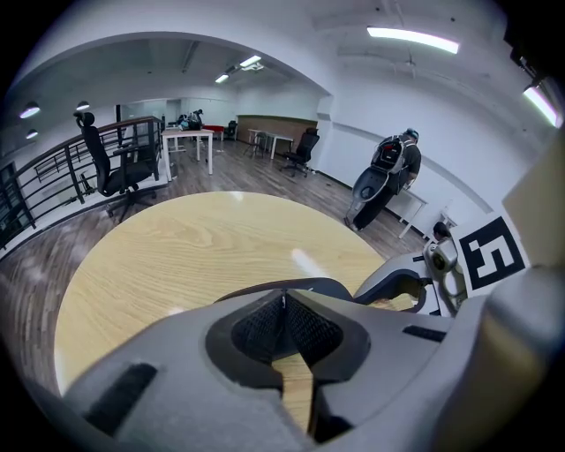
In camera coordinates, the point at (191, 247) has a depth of 7in.
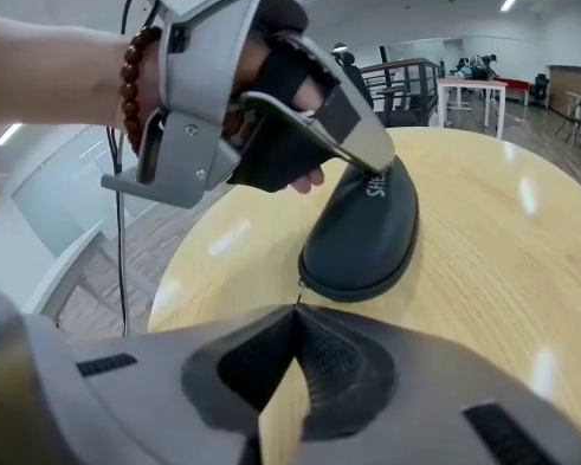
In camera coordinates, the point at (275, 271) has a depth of 7in.
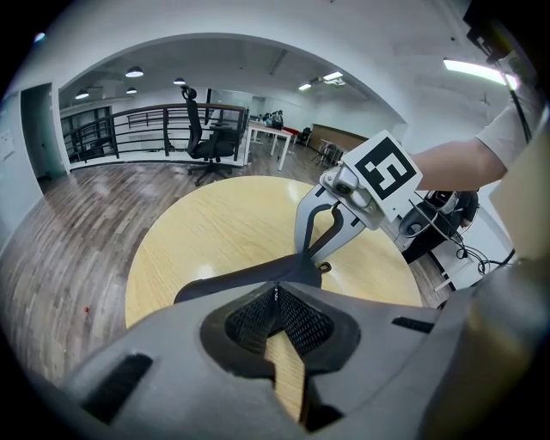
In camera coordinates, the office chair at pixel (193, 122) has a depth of 45in.
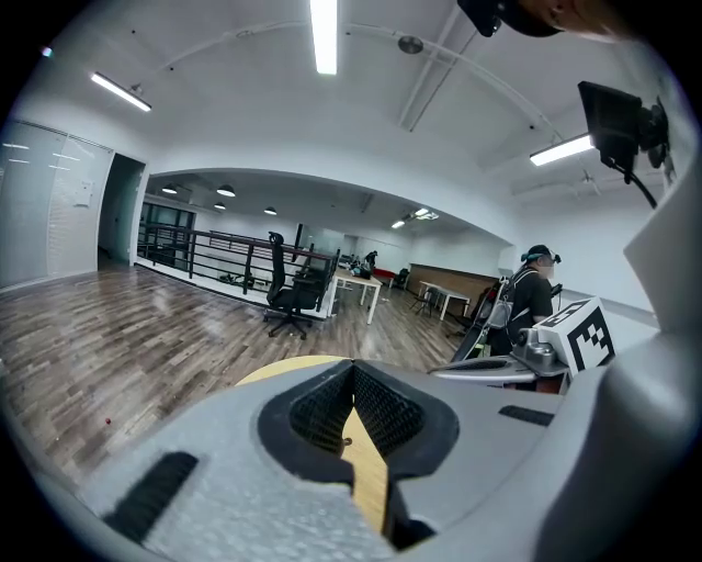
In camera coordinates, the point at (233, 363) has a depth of 45in.
